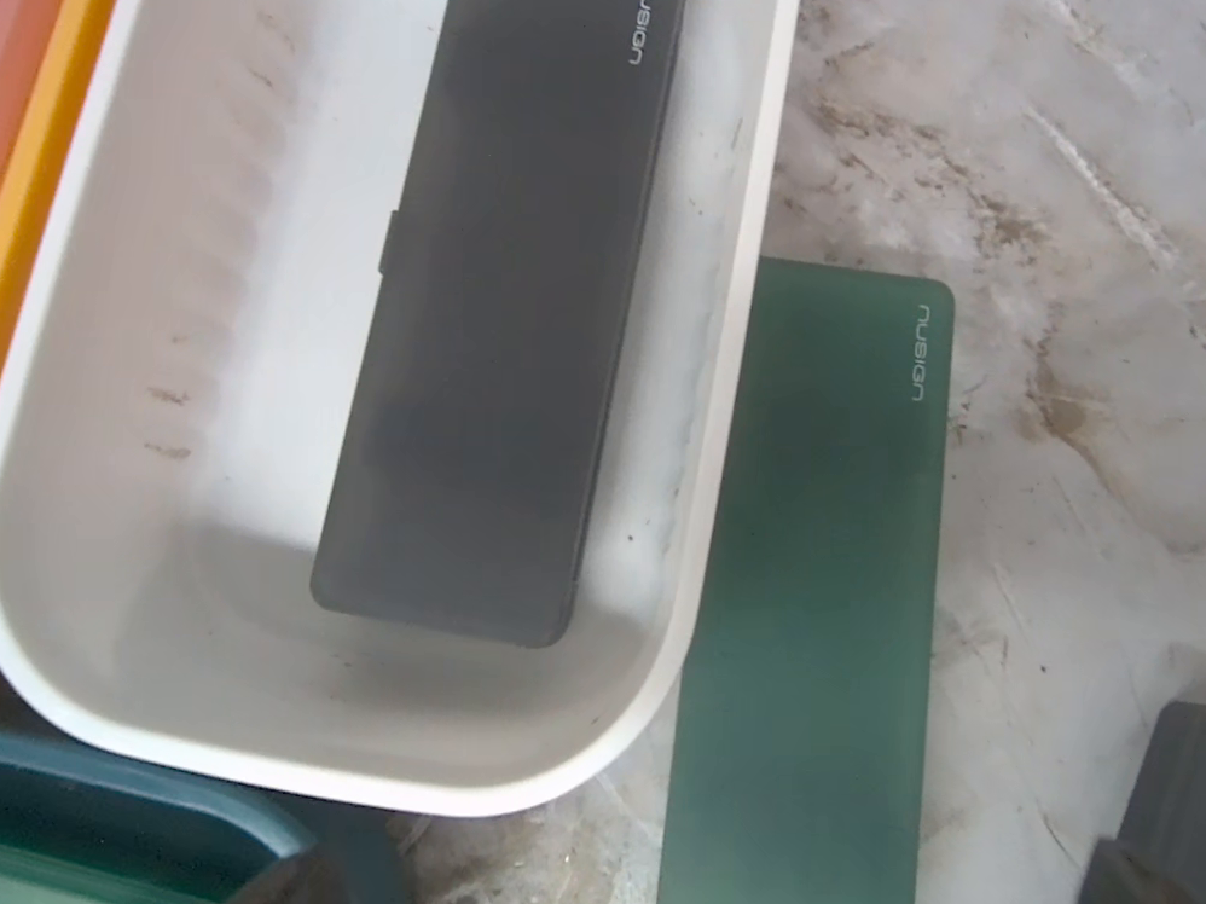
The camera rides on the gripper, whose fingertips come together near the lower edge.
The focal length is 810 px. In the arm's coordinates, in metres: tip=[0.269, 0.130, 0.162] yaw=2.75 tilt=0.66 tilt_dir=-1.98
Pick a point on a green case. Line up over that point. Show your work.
Green case: pixel (801, 700)
Where the gripper would land: (712, 731)
Error right in the picture: about 0.024 m
Error up in the picture: about 0.008 m
Picture right, in the arm's axes = (cos(yaw), sin(yaw)) = (cos(2.75), sin(2.75)) = (-0.924, 0.382)
Picture up, in the arm's axes = (-sin(yaw), cos(yaw)) = (-0.382, -0.924)
Move = error right * picture right + error up * picture up = 0.024 * (-0.924, 0.382) + 0.008 * (-0.382, -0.924) = (-0.025, 0.002) m
Goal = tip + move = (0.269, 0.130) + (-0.025, 0.002) = (0.244, 0.132) m
Distance to move = sqrt((-0.025)^2 + 0.002^2) = 0.025 m
Lined up to begin with (within 0.02 m)? 0.025 >= 0.02, so no
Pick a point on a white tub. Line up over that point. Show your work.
White tub: pixel (157, 463)
Where the gripper would land: (712, 731)
Error right in the picture: about -0.157 m
Error up in the picture: about 0.065 m
Picture right, in the arm's axes = (cos(yaw), sin(yaw)) = (cos(2.75), sin(2.75)) = (-0.924, 0.382)
Picture up, in the arm's axes = (-sin(yaw), cos(yaw)) = (-0.382, -0.924)
Move = error right * picture right + error up * picture up = -0.157 * (-0.924, 0.382) + 0.065 * (-0.382, -0.924) = (0.120, -0.120) m
Goal = tip + move = (0.269, 0.130) + (0.120, -0.120) = (0.389, 0.010) m
Distance to move = sqrt(0.120^2 + (-0.120)^2) = 0.170 m
Lined up to begin with (within 0.02 m)? 0.170 >= 0.02, so no
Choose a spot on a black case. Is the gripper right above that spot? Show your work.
Black case: pixel (456, 529)
Where the gripper would land: (712, 731)
Error right in the picture: about -0.070 m
Error up in the picture: about 0.049 m
Picture right, in the arm's axes = (cos(yaw), sin(yaw)) = (cos(2.75), sin(2.75)) = (-0.924, 0.382)
Picture up, in the arm's axes = (-sin(yaw), cos(yaw)) = (-0.382, -0.924)
Move = error right * picture right + error up * picture up = -0.070 * (-0.924, 0.382) + 0.049 * (-0.382, -0.924) = (0.046, -0.072) m
Goal = tip + move = (0.269, 0.130) + (0.046, -0.072) = (0.315, 0.058) m
Distance to move = sqrt(0.046^2 + (-0.072)^2) = 0.085 m
Lined up (within 0.02 m)? 0.085 >= 0.02, so no
